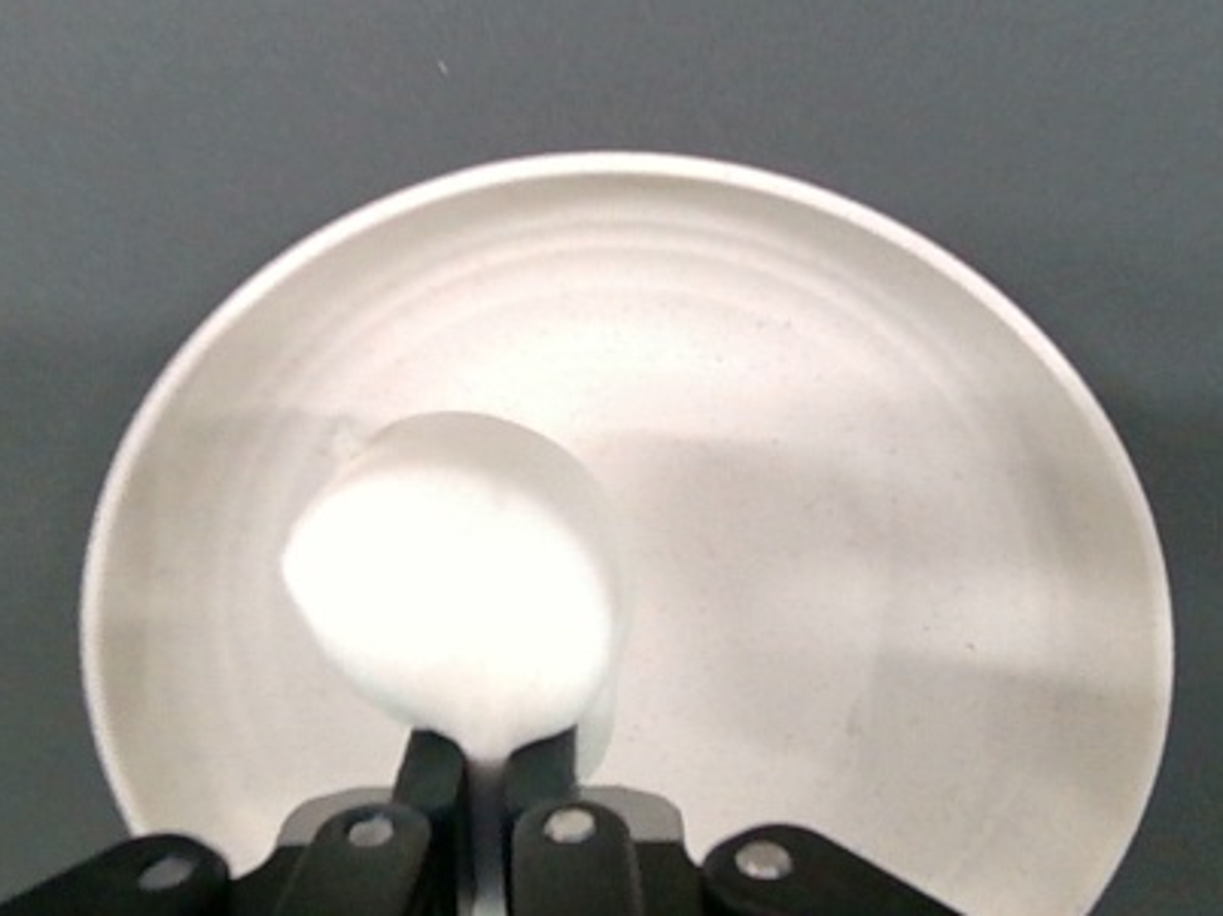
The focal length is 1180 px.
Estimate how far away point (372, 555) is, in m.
0.144
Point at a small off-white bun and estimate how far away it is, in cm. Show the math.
Position in the image: (454, 579)
Edge pixels: (312, 500), (617, 652)
Apparent size = sqrt((617 - 312)**2 + (652 - 500)**2) = 341 px
True size ~ 4.2 cm
Distance = focal length * true size / apparent size = 1180 * 4.2 / 341 = 14.5 cm
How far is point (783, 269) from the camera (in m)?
0.220
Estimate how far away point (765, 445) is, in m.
0.229
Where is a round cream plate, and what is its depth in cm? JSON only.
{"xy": [874, 521], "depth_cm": 23.2}
